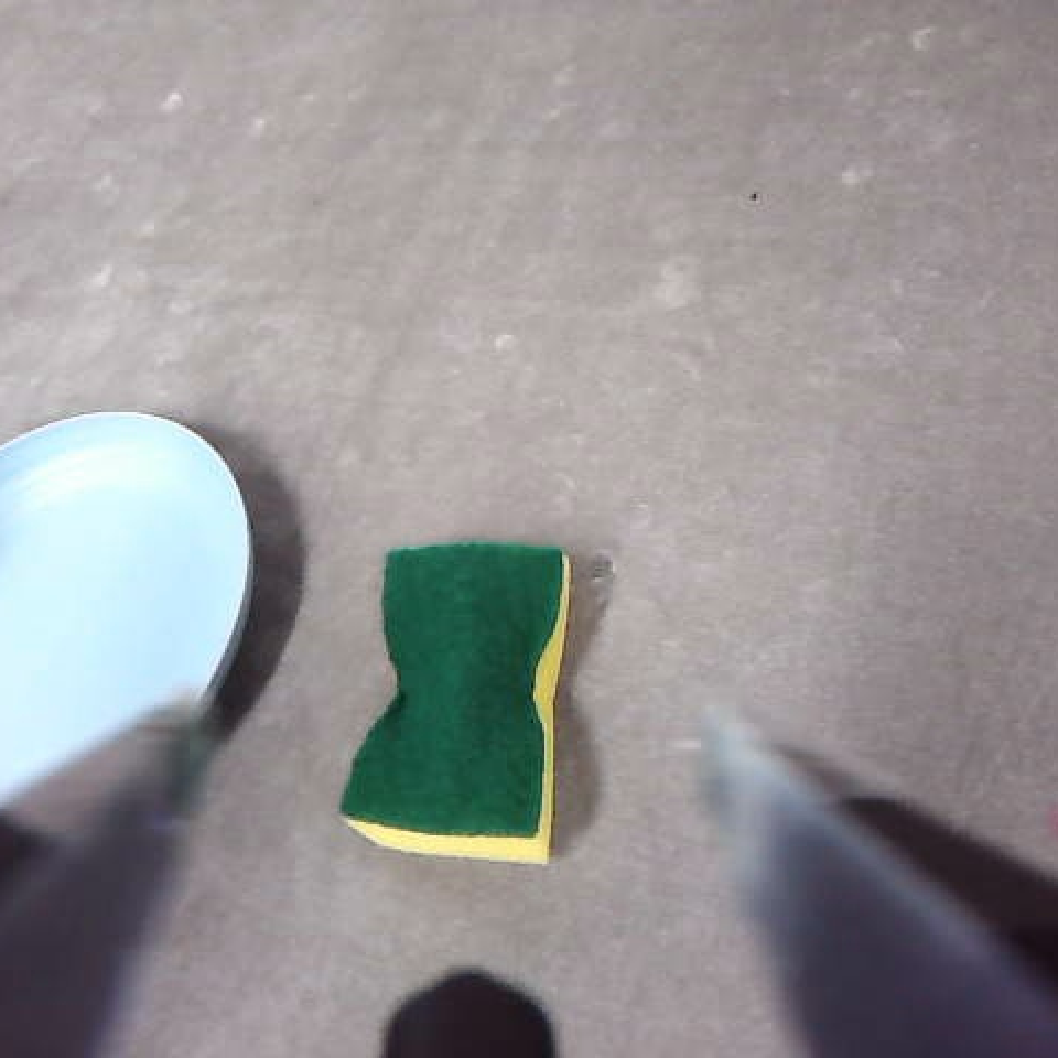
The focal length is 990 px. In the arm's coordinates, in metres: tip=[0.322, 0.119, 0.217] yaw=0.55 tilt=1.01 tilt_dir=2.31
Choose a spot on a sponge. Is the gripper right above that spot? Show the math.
Sponge: at (452, 765)
Spot straight below the gripper: (644, 997)
Error right in the picture ≈ -0.049 m
Error up in the picture ≈ 0.063 m
Picture right, in the arm's axes = (cos(yaw), sin(yaw)) = (cos(0.55), sin(0.55)) = (0.853, 0.523)
Picture up, in the arm's axes = (-sin(yaw), cos(yaw)) = (-0.523, 0.853)
Move = error right × picture right + error up × picture up = -0.049 × (0.853, 0.523) + 0.063 × (-0.523, 0.853) = (-0.075, 0.028) m
Goal = tip + move = (0.322, 0.119) + (-0.075, 0.028) = (0.247, 0.147) m
Distance to move = √((-0.075)² + 0.028²) = 0.080 m
Lined up (within 0.02 m)? 0.080 ≥ 0.02, so no
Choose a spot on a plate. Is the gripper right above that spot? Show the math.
Plate: at (62, 596)
Spot straight below the gripper: (644, 997)
Error right in the picture ≈ -0.239 m
Error up in the picture ≈ 0.174 m
Picture right, in the arm's axes = (cos(yaw), sin(yaw)) = (cos(0.55), sin(0.55)) = (0.853, 0.523)
Picture up, in the arm's axes = (-sin(yaw), cos(yaw)) = (-0.523, 0.853)
Move = error right × picture right + error up × picture up = -0.239 × (0.853, 0.523) + 0.174 × (-0.523, 0.853) = (-0.295, 0.023) m
Goal = tip + move = (0.322, 0.119) + (-0.295, 0.023) = (0.027, 0.142) m
Distance to move = √((-0.295)² + 0.023²) = 0.296 m
Lined up (within 0.02 m)? 0.296 ≥ 0.02, so no
